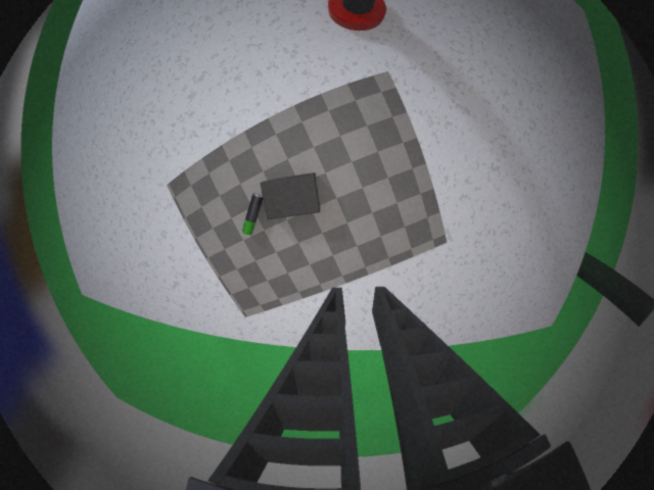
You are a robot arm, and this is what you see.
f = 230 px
Q: Report the depth value at the block seen at (290, 196). Report lengths in centimeters. Roughly is fine. Spell it out.
A: Thirty-one centimetres
Q: Along the viewing direction, how far away is the surface at (414, 115) in centimeters? Roughly is fine. Spell it out.
A: Twenty-nine centimetres
Q: From the camera's viewpoint, is the surface at (451, 272) closer in than the battery seen at (252, 213)? Answer yes or no.
A: No
Q: Give an estimate of the distance between the battery seen at (252, 213) and the surface at (187, 213). Report lengths in centimeters. Roughly is fine. Spell it out.
A: Fourteen centimetres
Q: Need the farther of the surface at (404, 130) and the surface at (351, 267) from the camera.
A: The surface at (351, 267)
Q: How far does the block seen at (290, 196) sit from the surface at (451, 272) in centimeters? Roughly is fine. Spell it out.
A: Thirty-two centimetres
Q: Depth to the surface at (187, 213), please. Report lengths in centimeters. Roughly is fine. Spell it out.
A: Thirty-five centimetres
